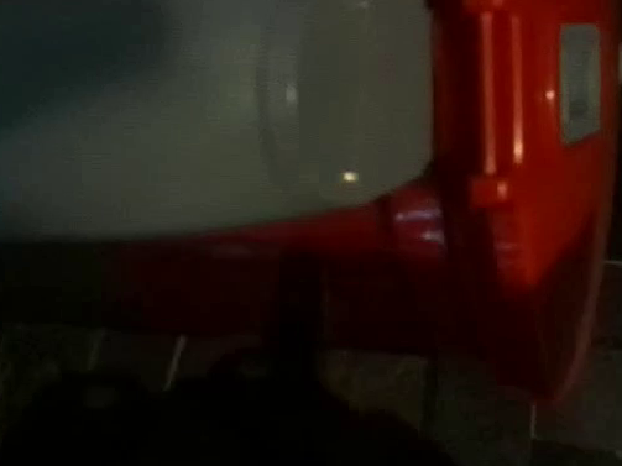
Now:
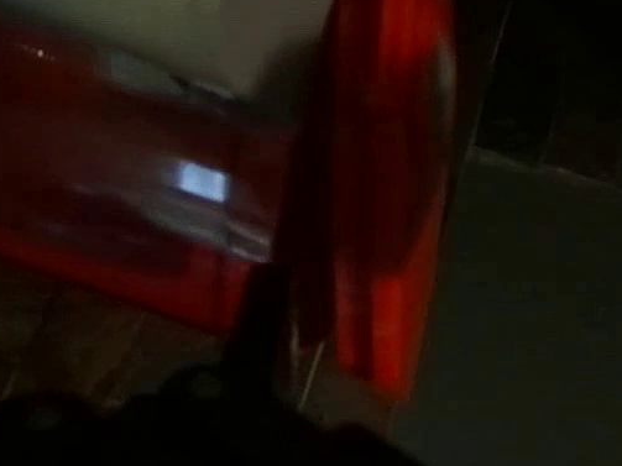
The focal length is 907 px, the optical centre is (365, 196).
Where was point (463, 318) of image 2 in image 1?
out of view
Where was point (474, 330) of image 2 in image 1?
out of view
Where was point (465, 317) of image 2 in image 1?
out of view
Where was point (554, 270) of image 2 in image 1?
out of view
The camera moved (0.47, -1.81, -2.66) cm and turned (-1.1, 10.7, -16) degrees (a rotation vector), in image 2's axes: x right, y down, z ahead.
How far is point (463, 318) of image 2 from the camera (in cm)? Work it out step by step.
Match in image 1: out of view, so can't triangulate
Depth by eye ≈ 52.7 cm
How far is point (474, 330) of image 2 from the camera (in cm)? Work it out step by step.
Match in image 1: out of view, so can't triangulate
Depth by eye ≈ 52.4 cm
